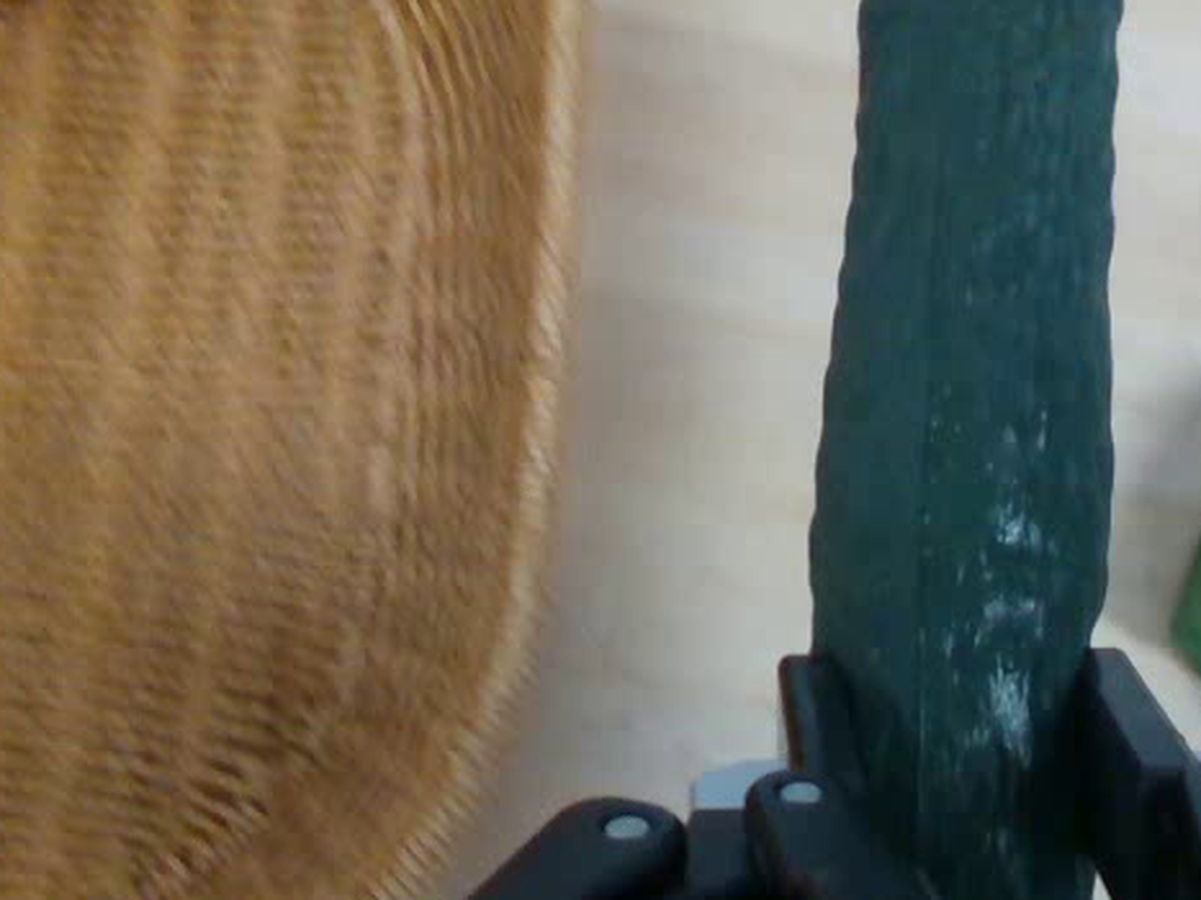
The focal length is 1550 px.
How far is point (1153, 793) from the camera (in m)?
0.154
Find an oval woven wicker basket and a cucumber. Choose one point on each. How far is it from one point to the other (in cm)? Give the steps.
Oval woven wicker basket: at (227, 207), depth ≈ 38.9 cm
Cucumber: at (965, 448), depth ≈ 17.8 cm
Offset across the image ≈ 16.7 cm
Depth offset = 38.9 − 17.8 = 21.1 cm
Distance = √(offset across the image² + depth offset²) = √(16.7² + 21.1²) = 26.9 cm
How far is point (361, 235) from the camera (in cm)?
38.8
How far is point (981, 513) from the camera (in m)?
0.177
